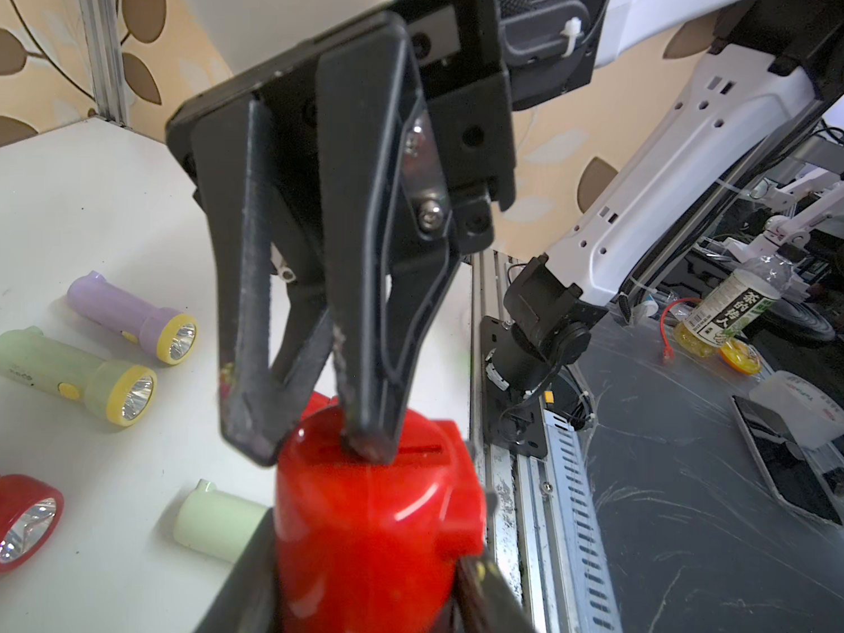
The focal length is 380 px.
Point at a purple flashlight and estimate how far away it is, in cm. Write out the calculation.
Pixel: (157, 328)
Edge pixels: (74, 280), (191, 347)
Apparent span = √((191 - 74)² + (347 - 280)²) = 135 px
Real span ≈ 12.4 cm
Distance from the camera = focal length · real span / apparent span = 380 · 12.4 / 135 = 34.9 cm
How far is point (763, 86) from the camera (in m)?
0.260
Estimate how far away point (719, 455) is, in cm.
47.3
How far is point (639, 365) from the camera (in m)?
0.565
